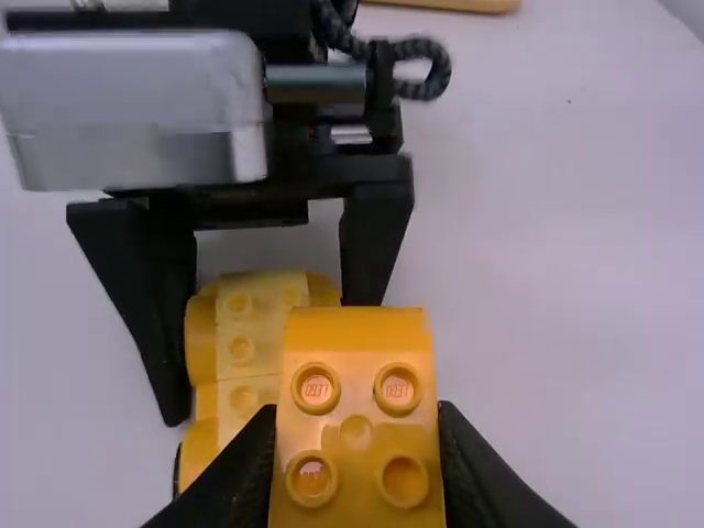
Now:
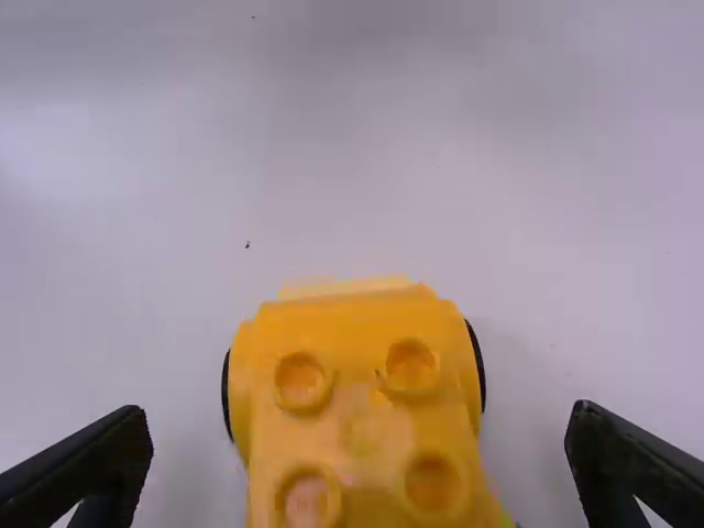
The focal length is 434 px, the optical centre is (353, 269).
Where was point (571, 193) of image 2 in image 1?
[428, 224]
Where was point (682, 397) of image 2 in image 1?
[466, 363]
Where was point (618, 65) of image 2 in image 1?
[484, 132]
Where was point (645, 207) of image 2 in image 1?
[475, 239]
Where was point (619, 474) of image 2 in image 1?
on the gripper
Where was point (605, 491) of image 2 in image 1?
on the gripper
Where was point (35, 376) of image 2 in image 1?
[9, 321]
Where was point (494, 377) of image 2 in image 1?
hidden
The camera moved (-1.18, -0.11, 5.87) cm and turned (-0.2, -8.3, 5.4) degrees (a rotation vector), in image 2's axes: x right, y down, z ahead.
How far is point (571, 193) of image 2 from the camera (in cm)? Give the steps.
In image 1: (428, 224)
Lens distortion: small
With the camera's turn undone = (428, 224) rotated by (0.2, 8.3, -5.4) degrees = (490, 211)
Disparity in x = 490 − 571 = -81 px
Pixels from centre = 490 − 353 = 137 px
Depth = (focal length × move right − pixels from centre × move ahead) ÷ disparity = (434 × (-1.18) − 137 × 5.87) ÷ (-81) = (-512.12 − 804.19) ÷ (-81) = -1316.31 ÷ (-81) = 16.3 cm
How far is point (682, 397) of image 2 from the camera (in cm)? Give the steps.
In image 1: (466, 363)
Lens distortion: small
With the camera's turn undone = (466, 363) rotated by (0.2, 8.3, -5.4) degrees = (545, 352)
Disparity in x = 545 − 682 = -137 px
Pixels from centre = 545 − 353 = 192 px
Depth = (focal length × move right − pixels from centre × move ahead) ÷ disparity = (434 × (-1.18) − 192 × 5.87) ÷ (-137) = (-512.12 − 1127.04) ÷ (-137) = -1639.16 ÷ (-137) = 12.0 cm
